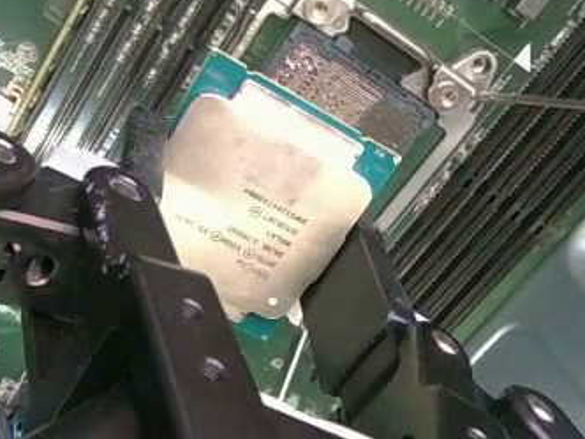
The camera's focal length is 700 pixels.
If you measured straight from the cpu at column 266, row 215 to point column 159, row 29 with a ruler, what would you get?
Answer:
8.2 cm
If you measured straight from point column 127, row 157 to point column 573, row 219 with a ruler, what would you get?
Answer:
16.9 cm
If you measured straight from point column 377, row 215 to point column 459, row 18 with a ruler, what would you get?
Answer:
6.4 cm
If you measured straight from point column 94, row 87 to point column 467, row 117 with a ruler, what would you get?
Answer:
11.3 cm
